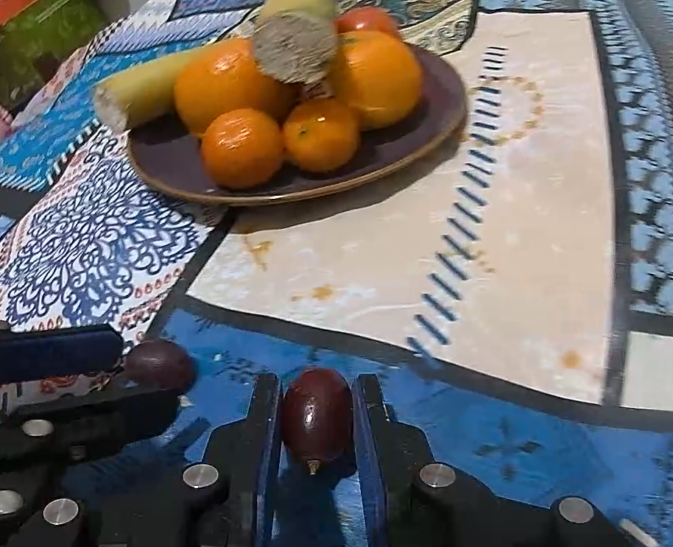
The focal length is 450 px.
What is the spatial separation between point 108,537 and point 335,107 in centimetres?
18.3

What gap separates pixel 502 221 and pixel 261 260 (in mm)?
99

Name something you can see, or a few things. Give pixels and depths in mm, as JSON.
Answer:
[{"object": "tomato", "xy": [366, 20], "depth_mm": 242}, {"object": "dark plum", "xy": [316, 408], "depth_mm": 114}, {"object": "cloth", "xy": [531, 204], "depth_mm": 173}]

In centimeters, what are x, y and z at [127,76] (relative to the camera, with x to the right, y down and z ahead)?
(-11.6, -11.2, 21.9)

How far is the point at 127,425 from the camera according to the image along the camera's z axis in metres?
0.116

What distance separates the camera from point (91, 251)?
200mm

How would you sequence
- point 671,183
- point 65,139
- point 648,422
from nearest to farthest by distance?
point 648,422
point 671,183
point 65,139

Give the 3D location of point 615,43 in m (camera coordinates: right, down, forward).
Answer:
(0.161, -0.131, 0.200)

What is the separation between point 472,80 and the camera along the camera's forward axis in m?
0.232

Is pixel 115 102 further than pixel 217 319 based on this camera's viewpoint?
Yes

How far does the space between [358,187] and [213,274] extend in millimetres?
74

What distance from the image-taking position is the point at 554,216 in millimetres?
165

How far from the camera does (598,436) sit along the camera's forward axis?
116 mm

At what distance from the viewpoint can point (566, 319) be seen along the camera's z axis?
14.1 cm

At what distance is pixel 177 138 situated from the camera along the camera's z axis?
25.0cm

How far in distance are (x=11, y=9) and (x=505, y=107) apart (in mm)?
1579

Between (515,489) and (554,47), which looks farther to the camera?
(554,47)

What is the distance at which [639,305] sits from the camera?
13.2 centimetres
